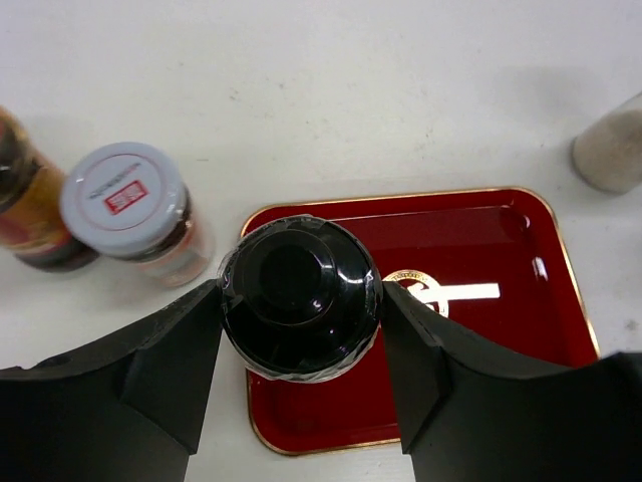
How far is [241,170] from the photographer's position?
0.315 metres

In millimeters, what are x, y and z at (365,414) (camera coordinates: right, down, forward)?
(35, 112, 262)

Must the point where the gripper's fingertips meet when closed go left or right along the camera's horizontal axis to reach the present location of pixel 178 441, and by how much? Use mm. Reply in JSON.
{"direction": "left", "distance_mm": 31}

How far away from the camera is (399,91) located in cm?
34.9

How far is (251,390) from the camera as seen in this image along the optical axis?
24.6cm

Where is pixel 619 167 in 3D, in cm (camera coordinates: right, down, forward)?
(24.0, -6.2, 30.3)

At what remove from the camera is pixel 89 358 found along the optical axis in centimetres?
7.7

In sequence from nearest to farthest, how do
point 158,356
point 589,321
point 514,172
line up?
point 158,356
point 589,321
point 514,172

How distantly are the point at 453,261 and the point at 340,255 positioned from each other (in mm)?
192

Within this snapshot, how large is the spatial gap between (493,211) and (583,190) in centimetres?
8.8

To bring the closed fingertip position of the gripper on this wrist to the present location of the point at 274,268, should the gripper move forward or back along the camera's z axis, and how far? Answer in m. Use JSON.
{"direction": "back", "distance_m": 0.023}

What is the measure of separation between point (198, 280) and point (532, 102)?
13.05 inches

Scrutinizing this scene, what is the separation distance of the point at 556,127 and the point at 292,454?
0.346 metres

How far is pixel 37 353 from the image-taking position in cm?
26.3

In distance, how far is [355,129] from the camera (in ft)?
1.096

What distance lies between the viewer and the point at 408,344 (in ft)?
0.342

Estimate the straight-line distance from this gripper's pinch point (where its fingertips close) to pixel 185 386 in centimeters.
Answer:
5.7

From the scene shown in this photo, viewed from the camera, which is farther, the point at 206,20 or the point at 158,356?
the point at 206,20

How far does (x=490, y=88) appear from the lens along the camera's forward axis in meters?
0.357

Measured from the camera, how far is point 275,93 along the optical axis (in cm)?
34.1

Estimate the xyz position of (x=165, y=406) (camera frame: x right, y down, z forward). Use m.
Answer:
(-0.036, 0.039, 0.094)

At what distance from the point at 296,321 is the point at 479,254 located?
0.733 feet

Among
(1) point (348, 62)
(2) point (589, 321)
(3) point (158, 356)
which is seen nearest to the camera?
(3) point (158, 356)

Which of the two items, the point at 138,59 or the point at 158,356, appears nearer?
the point at 158,356

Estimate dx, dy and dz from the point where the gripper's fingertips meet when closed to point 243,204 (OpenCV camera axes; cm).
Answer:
(-5.0, -5.0, 15.7)

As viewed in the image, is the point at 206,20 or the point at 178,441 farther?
the point at 206,20

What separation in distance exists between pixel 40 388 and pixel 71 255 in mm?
241
